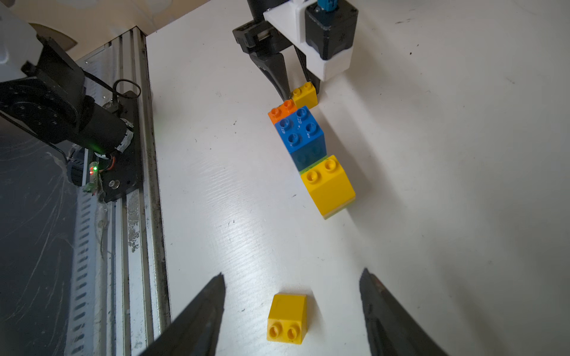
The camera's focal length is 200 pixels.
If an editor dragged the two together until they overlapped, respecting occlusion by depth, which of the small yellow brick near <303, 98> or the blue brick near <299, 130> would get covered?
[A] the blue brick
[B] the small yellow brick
[B] the small yellow brick
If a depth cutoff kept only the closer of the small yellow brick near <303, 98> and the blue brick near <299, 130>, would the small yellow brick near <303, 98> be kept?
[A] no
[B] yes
[A] no
